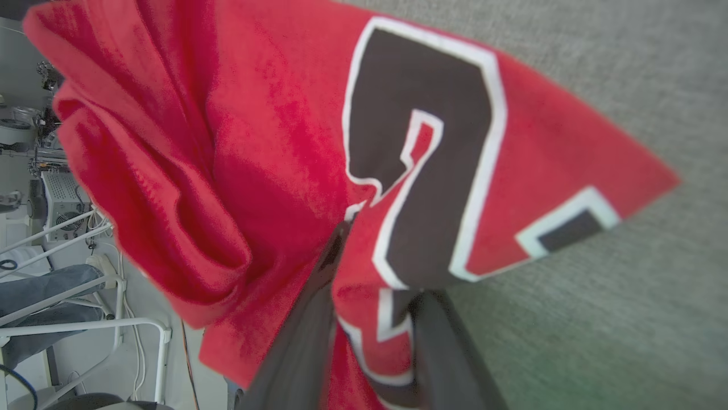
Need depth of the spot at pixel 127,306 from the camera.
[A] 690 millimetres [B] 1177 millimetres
[B] 1177 millimetres
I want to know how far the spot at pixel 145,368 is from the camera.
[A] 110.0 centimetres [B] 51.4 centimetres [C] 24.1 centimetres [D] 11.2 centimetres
[A] 110.0 centimetres
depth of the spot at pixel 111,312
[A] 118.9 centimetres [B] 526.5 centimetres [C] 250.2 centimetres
[A] 118.9 centimetres
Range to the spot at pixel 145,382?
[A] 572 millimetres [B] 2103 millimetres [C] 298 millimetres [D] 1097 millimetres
[D] 1097 millimetres
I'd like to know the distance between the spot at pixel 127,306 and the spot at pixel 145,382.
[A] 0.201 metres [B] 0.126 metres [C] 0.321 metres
[C] 0.321 metres
